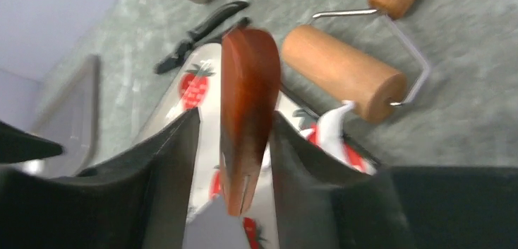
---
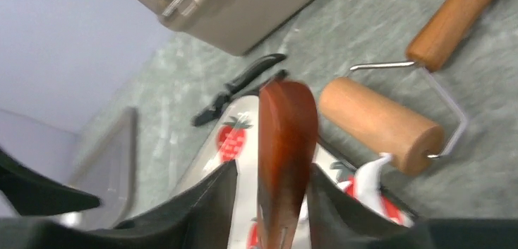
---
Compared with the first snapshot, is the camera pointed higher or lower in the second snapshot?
higher

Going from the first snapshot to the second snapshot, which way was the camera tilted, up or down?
up

